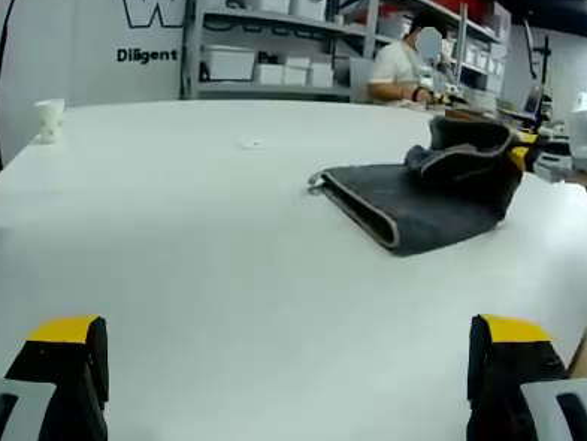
<question>How far from the camera would you say the spot at pixel (284, 133) is? (in meters) Round it. Use a full sentence.</question>
<answer>The depth of the spot at pixel (284, 133) is 0.70 m.</answer>
<question>Estimate the real-world distance between the spot at pixel (151, 147) and the spot at pixel (44, 219). (in meters) Round it. Use a full sentence.</question>
<answer>The Euclidean distance from the spot at pixel (151, 147) to the spot at pixel (44, 219) measures 0.29 m.</answer>
<question>Estimate the camera's range to the spot at pixel (151, 147). (in meters) Round it. Use a full sentence.</question>
<answer>The spot at pixel (151, 147) lies at roughly 0.53 m from the camera.</answer>
<question>How far is the spot at pixel (320, 224) from where the picture was taken? (in meters) Round it. Use a full sentence.</question>
<answer>Judging by eye, the spot at pixel (320, 224) is 0.35 m from the camera.</answer>
<question>How far from the camera would you say the spot at pixel (401, 269) is? (in meters) Round it. Use a full sentence.</question>
<answer>The z-distance from the camera to the spot at pixel (401, 269) is 0.28 m.</answer>
<question>How far is the spot at pixel (401, 269) located from the spot at pixel (162, 438)? (in meters) Round it. Use a full sentence.</question>
<answer>The real-world distance between the spot at pixel (401, 269) and the spot at pixel (162, 438) is approximately 0.24 m.</answer>
<question>Camera-wise, the spot at pixel (160, 369) or the spot at pixel (44, 219), which is closer? Use a full sentence.</question>
<answer>Comparing the spot at pixel (160, 369) and the spot at pixel (44, 219), the smaller distance from the camera belongs to the spot at pixel (160, 369).</answer>
<question>From this vantage point, how far off is the spot at pixel (162, 438)? (in meters) Round it. Use a full sentence.</question>
<answer>Looking through the camera, the spot at pixel (162, 438) is about 0.13 m away.</answer>
